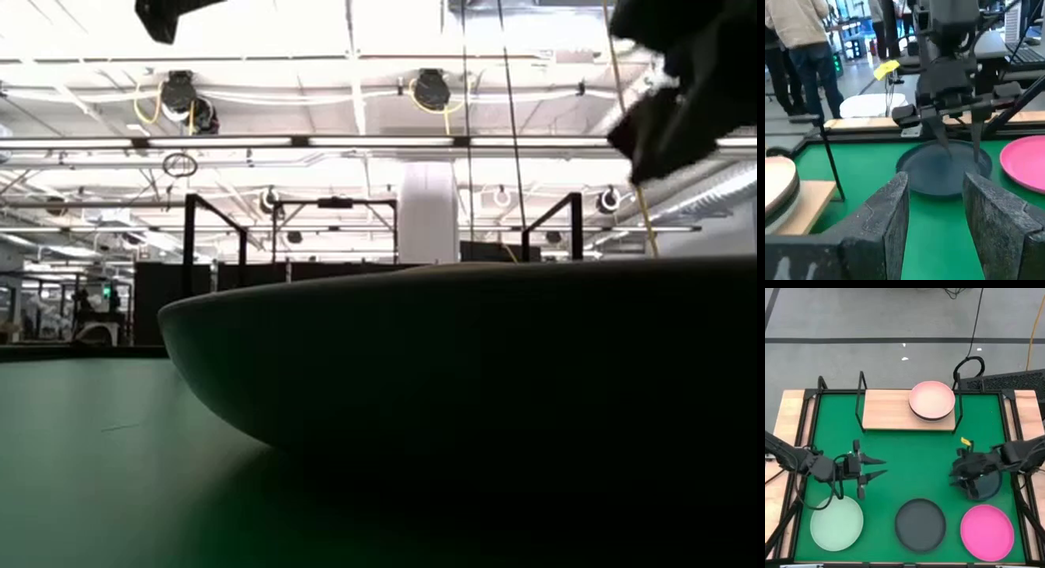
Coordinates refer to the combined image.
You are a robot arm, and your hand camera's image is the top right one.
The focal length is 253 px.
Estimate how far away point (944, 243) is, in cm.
39.7
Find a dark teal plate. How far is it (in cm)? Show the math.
Location: (935, 175)
Edge pixels: (896, 170), (992, 166)
Span in pixels = sqrt((992 - 896)^2 + (170 - 166)^2) = 96 px
Real span: about 20.0 cm
Distance from the camera = focal length * real span / span in pixels = 253 * 20.0 / 96 = 52.7 cm
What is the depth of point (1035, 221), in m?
0.063
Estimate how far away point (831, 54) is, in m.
2.433
